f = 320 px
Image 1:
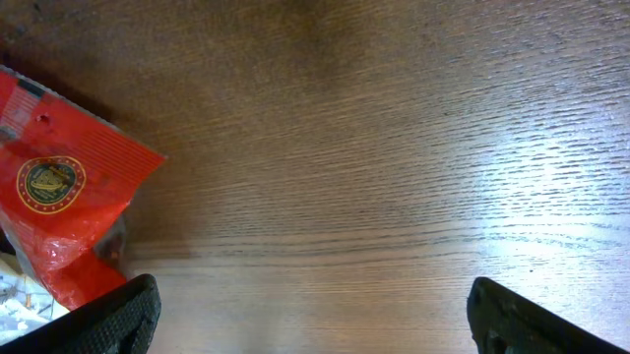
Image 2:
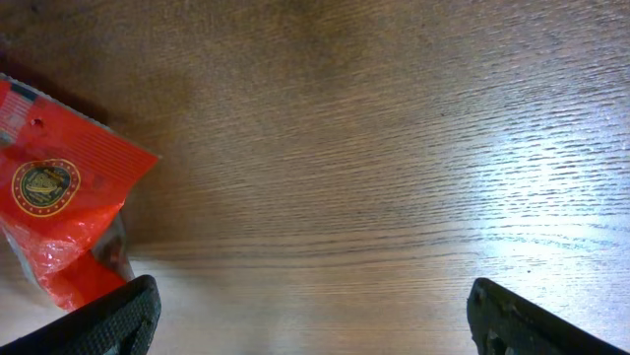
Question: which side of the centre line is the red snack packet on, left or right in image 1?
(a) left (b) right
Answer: a

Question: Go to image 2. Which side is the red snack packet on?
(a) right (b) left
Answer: b

